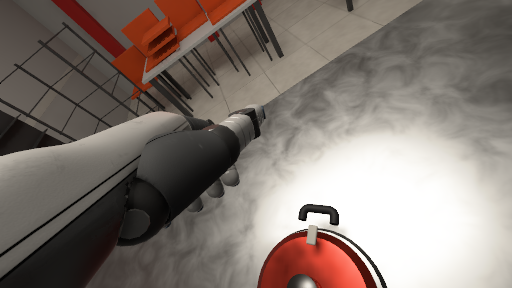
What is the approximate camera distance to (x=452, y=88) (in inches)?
14.00

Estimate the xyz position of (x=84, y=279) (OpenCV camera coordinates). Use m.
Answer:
(-0.055, 0.044, 0.071)

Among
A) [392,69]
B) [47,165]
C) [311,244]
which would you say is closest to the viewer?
[47,165]

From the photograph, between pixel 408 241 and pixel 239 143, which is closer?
pixel 239 143

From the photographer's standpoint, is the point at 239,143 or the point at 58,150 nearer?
the point at 58,150

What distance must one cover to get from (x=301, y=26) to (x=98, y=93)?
9.575ft

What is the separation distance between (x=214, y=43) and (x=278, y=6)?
1091 millimetres

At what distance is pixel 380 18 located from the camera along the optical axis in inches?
73.77

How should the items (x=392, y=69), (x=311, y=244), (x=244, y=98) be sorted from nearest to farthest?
1. (x=311, y=244)
2. (x=392, y=69)
3. (x=244, y=98)

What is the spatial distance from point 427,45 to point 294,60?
1.82 meters

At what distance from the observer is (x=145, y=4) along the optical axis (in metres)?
3.10

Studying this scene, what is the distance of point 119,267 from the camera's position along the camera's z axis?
48.8cm

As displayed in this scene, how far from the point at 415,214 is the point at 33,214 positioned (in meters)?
0.36

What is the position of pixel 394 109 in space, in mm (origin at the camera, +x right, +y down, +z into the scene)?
(242, -60, 384)

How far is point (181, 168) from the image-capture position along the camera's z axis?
10.6 centimetres

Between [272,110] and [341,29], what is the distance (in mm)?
1961

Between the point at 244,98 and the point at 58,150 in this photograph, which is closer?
the point at 58,150

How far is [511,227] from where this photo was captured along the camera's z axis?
0.24m

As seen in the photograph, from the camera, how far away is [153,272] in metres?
0.44

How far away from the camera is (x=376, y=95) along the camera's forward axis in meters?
0.42

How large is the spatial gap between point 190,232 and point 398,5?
2369 millimetres

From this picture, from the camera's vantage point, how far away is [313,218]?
1.134 feet

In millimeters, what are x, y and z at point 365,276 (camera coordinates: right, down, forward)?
(123, 149, 247)
